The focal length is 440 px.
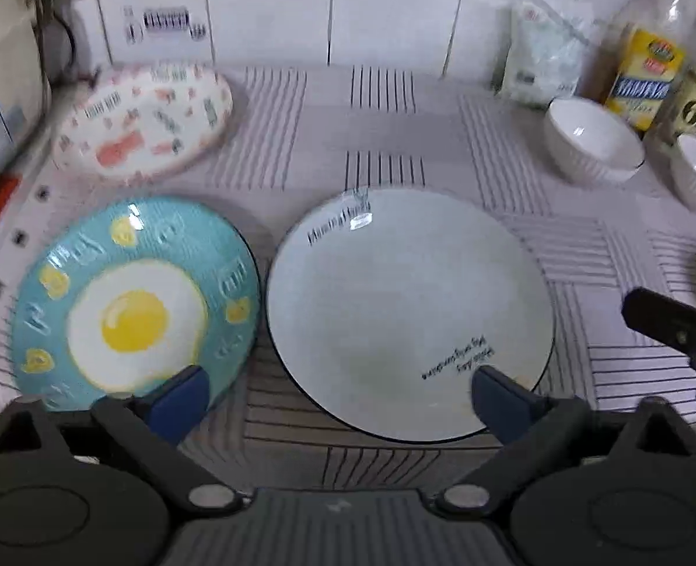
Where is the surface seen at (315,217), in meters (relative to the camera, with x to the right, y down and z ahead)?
(-0.024, -0.050, 0.330)

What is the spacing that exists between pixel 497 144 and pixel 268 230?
0.893 ft

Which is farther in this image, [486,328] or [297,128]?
[297,128]

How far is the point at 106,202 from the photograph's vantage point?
1.189ft

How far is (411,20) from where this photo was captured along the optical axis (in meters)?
0.456

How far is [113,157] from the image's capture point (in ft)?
1.280

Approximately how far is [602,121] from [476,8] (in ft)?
0.662

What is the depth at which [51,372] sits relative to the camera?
0.851 feet

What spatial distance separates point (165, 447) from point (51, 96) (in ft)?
1.987

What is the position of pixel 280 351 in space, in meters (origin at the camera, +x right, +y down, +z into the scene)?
(-0.042, 0.043, 0.265)

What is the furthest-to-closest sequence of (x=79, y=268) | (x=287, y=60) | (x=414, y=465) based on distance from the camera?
(x=287, y=60), (x=79, y=268), (x=414, y=465)

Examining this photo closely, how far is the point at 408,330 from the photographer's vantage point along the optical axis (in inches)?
12.43

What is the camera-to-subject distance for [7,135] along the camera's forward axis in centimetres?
34.8

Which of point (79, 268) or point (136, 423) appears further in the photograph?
point (79, 268)

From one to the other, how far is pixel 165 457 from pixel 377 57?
0.542 metres

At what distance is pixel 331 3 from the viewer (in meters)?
0.440

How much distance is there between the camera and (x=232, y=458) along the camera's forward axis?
0.889 feet

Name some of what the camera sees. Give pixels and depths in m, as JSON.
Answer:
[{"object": "white bag", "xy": [541, 54], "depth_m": 0.427}, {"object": "large white plate", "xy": [407, 311], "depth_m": 0.325}, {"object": "bottles", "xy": [645, 68], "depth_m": 0.393}, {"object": "pink rabbit plate", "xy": [144, 124], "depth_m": 0.419}, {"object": "blue fried-egg plate", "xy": [133, 305], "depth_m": 0.304}]
